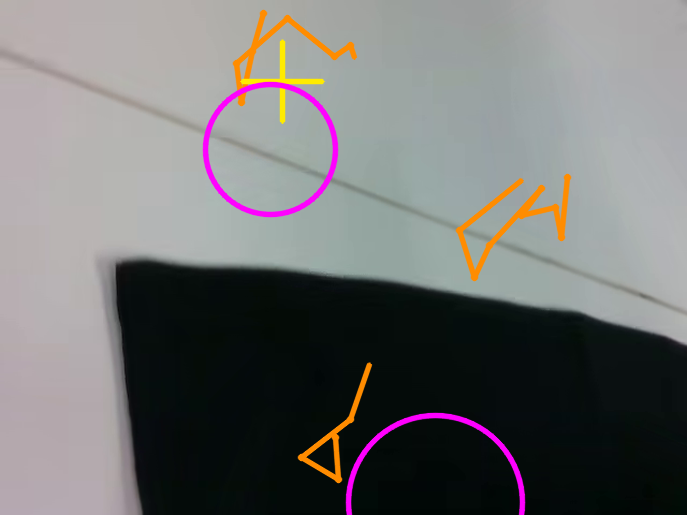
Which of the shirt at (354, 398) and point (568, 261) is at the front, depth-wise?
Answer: the shirt at (354, 398)
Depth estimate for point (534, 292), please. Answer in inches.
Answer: ~15.8 in
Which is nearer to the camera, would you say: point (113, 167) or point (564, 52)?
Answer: point (113, 167)
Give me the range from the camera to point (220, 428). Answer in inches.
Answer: ~9.3 in
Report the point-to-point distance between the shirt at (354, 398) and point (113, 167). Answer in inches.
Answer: ~5.4 in
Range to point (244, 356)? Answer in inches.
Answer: ~10.0 in
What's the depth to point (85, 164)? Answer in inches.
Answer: ~10.1 in
